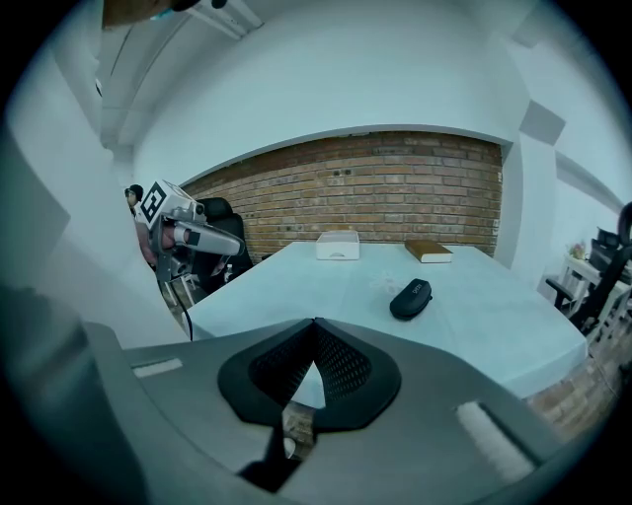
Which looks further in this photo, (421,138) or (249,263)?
(249,263)

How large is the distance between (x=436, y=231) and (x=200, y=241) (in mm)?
1155

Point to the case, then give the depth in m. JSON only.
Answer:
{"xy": [409, 297], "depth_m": 0.324}

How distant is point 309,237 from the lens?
1107 millimetres

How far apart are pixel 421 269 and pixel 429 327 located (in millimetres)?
325

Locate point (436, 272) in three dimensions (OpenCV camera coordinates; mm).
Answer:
(483, 105, 507)

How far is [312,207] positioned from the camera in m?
1.034

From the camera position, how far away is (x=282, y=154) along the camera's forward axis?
38.32 inches

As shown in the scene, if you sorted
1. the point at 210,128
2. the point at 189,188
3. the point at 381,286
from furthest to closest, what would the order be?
the point at 189,188, the point at 210,128, the point at 381,286

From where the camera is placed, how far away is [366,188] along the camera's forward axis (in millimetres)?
890

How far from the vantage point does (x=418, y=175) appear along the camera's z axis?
30.27 inches

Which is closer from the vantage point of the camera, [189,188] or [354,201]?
[354,201]

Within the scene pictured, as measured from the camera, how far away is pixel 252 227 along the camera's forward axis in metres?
1.244

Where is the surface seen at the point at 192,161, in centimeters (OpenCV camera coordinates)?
(-122.3, -83.8, 109.3)

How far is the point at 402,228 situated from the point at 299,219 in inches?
28.11

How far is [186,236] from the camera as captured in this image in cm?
17.1

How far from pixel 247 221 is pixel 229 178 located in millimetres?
439

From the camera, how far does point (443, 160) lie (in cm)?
68.5
